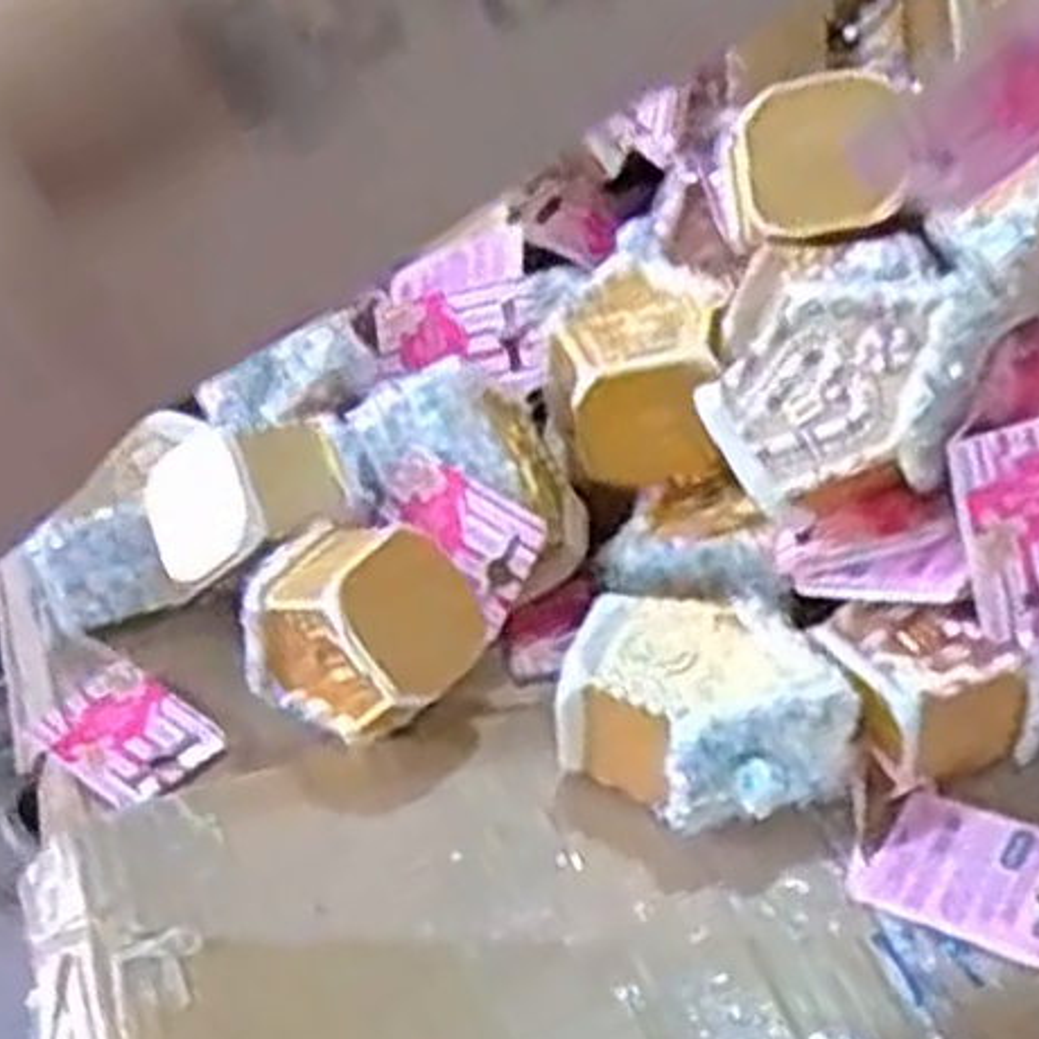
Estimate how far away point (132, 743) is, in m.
0.587
